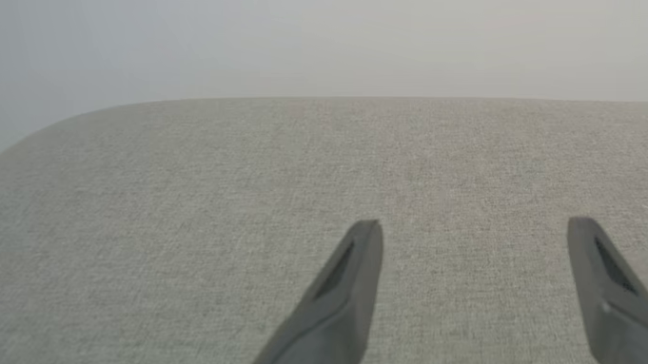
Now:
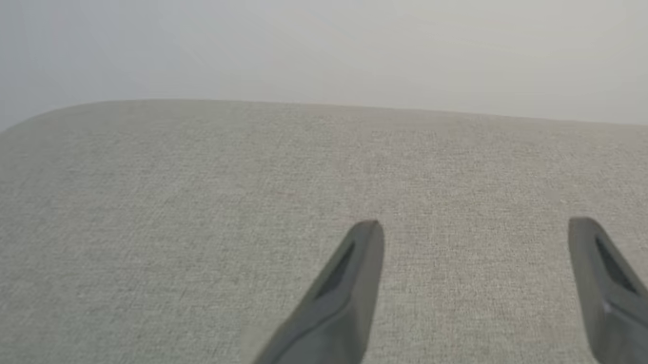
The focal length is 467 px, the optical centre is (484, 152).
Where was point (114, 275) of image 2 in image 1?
[121, 324]
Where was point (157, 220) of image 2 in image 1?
[171, 251]
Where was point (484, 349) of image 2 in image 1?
out of view
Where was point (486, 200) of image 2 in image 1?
[553, 209]
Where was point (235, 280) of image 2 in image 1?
[261, 328]
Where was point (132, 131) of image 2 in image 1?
[147, 140]
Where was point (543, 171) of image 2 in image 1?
[615, 168]
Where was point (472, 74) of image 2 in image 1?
[512, 54]
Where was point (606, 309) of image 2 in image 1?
on the gripper
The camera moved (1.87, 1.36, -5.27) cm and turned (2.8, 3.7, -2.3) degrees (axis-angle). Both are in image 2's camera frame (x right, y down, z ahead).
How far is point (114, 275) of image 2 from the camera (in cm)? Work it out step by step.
In image 1: (121, 324)
Lens distortion: too large to triangulate
Depth by eye ~ 23.5 cm
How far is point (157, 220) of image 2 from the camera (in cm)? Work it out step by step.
In image 1: (171, 251)
Lens distortion: too large to triangulate
Depth by eye ~ 27.3 cm
